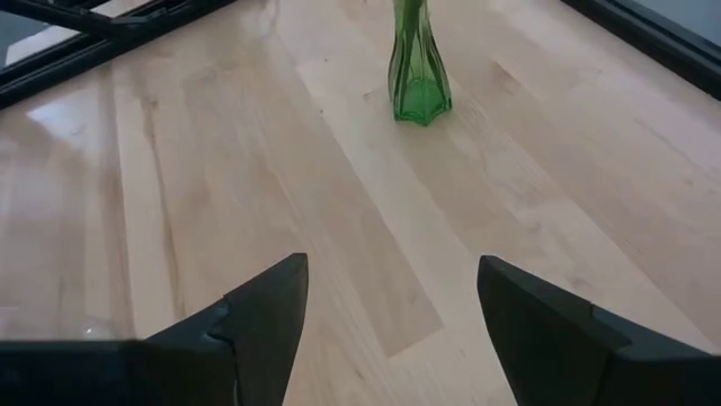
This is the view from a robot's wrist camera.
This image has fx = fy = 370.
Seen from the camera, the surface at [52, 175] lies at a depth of 44.7 cm.
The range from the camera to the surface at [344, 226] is 33.5 cm.
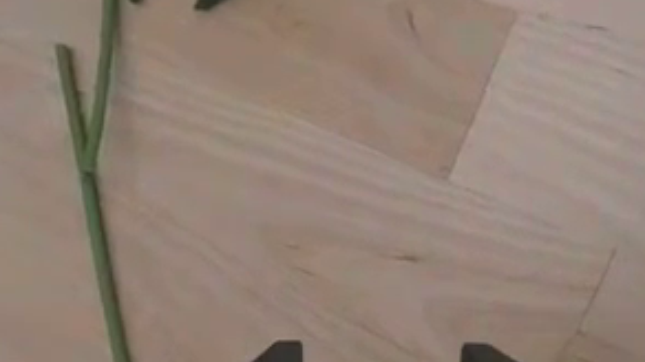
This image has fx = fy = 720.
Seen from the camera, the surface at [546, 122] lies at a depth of 18.7 cm.
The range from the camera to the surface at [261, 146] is 22.7 cm.
